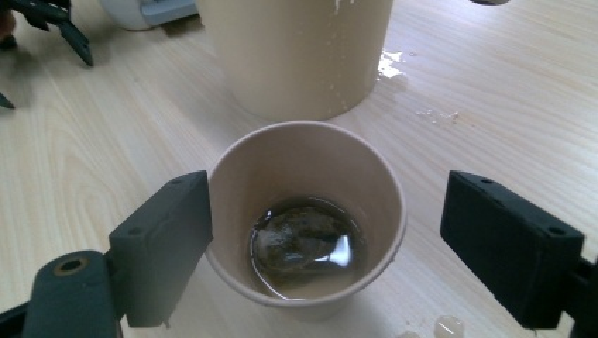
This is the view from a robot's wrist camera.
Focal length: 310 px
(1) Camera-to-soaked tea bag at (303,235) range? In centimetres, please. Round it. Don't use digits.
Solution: Fifteen centimetres
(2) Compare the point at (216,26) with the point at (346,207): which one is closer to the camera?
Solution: The point at (346,207)
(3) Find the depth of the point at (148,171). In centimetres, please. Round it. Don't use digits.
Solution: Twenty-three centimetres
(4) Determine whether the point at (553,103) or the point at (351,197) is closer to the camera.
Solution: The point at (351,197)
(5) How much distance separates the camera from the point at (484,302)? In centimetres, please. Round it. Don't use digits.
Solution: Sixteen centimetres
